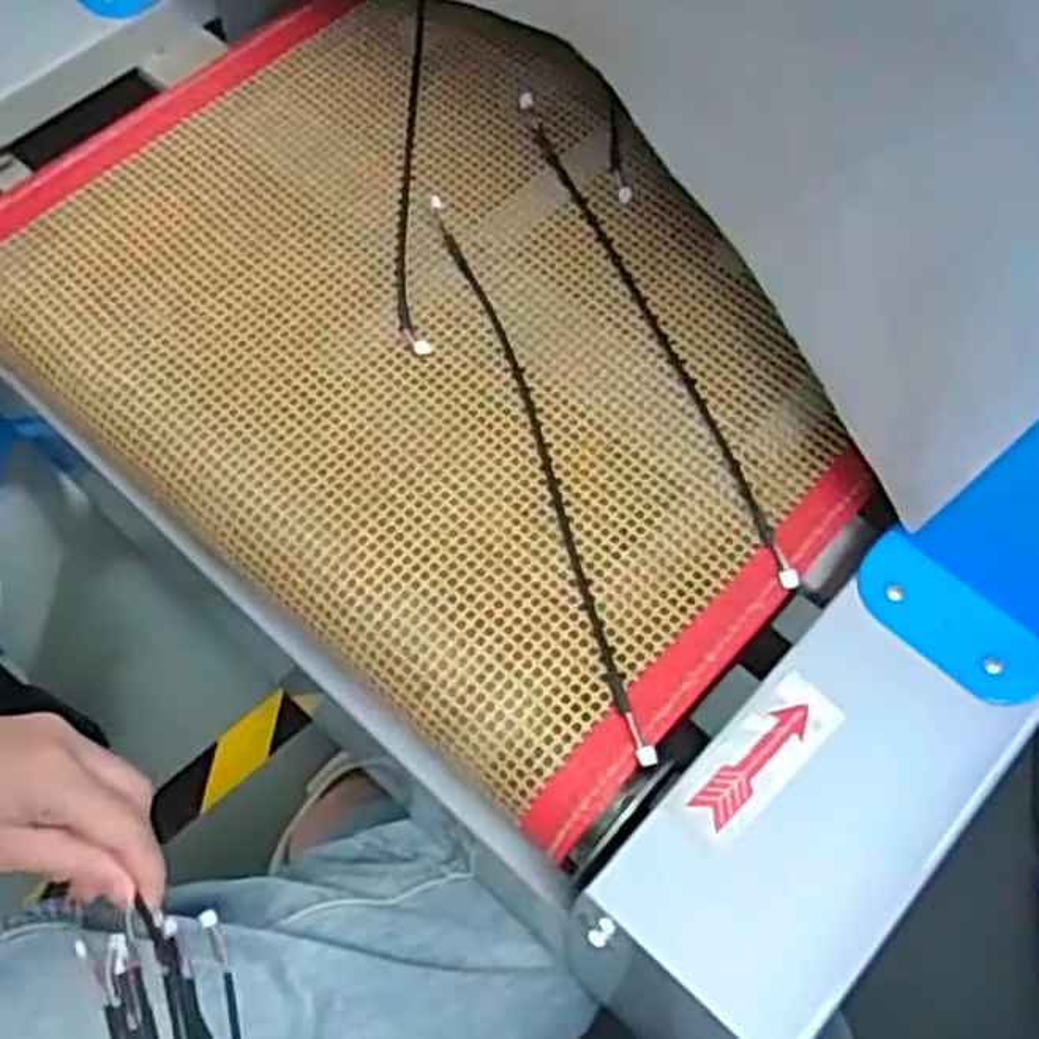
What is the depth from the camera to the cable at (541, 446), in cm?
45.6
